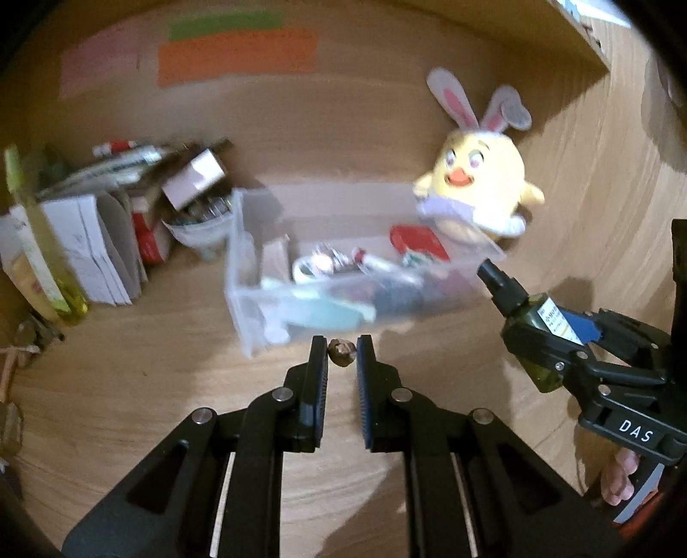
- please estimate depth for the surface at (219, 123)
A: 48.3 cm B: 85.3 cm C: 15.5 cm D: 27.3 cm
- D
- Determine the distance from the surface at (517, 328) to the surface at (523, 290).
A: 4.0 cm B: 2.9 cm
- B
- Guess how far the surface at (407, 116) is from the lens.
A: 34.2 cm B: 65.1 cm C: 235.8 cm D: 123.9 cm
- A
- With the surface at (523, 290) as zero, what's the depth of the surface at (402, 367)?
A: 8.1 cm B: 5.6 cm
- A
